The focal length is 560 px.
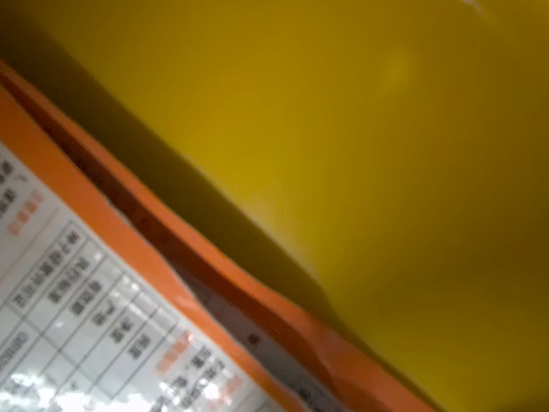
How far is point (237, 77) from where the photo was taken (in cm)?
10.4

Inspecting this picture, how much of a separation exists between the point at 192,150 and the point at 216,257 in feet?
0.06

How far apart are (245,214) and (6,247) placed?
0.04m

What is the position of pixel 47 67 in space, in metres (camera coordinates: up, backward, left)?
(0.025, -0.110, 0.042)

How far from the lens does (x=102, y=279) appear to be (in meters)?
0.11

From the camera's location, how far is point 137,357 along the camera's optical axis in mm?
109

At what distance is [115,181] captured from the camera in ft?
0.35

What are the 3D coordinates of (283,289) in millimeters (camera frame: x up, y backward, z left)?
(-15, -110, -2)

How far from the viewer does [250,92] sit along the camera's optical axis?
4.09 inches

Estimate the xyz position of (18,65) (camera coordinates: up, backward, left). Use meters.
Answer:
(0.025, -0.110, 0.048)

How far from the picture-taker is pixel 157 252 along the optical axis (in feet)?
0.35

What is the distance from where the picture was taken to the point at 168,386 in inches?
4.26

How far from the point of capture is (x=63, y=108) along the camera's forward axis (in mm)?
110

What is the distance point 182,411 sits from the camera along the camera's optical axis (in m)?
0.11
